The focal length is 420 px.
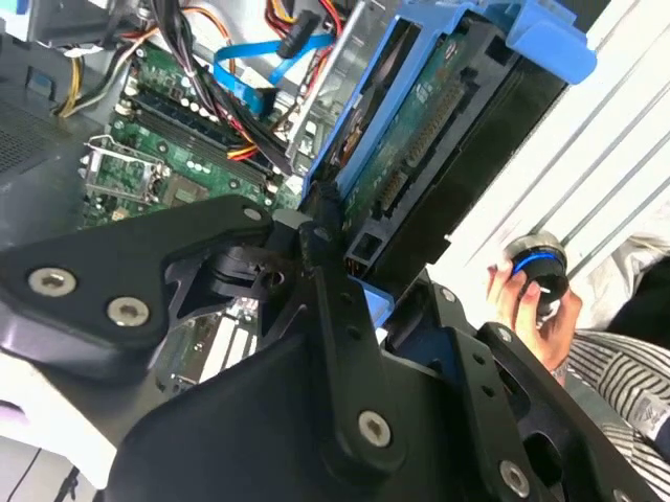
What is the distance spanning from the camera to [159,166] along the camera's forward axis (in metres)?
0.406

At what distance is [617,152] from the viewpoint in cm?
41.1

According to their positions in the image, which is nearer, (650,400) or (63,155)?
(63,155)

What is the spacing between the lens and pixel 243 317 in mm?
512

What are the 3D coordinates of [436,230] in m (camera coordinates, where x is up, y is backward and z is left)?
(0.005, -0.113, -0.028)

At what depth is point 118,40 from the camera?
13.87 inches

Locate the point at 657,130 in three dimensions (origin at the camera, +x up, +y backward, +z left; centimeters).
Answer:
(11.5, -39.8, -31.5)

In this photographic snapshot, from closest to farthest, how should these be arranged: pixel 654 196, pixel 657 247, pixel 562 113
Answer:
pixel 562 113, pixel 654 196, pixel 657 247

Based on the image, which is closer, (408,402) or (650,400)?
(408,402)

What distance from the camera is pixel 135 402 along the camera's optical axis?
0.213 feet

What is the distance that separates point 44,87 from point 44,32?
18.4 centimetres

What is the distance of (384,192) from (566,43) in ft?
0.171

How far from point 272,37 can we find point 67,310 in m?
0.358

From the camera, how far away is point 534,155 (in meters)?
0.416

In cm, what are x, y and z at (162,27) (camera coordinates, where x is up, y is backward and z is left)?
(14.8, -27.4, 11.3)

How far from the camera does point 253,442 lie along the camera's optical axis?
6.0 cm

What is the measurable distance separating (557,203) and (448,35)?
39.3cm

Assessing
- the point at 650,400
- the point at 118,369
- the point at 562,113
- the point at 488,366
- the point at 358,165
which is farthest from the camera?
the point at 650,400

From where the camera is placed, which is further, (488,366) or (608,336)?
(608,336)

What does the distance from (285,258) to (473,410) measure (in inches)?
2.37

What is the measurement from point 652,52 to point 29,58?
0.555m

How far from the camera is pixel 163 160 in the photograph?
1.330 ft

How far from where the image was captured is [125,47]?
34.7 centimetres
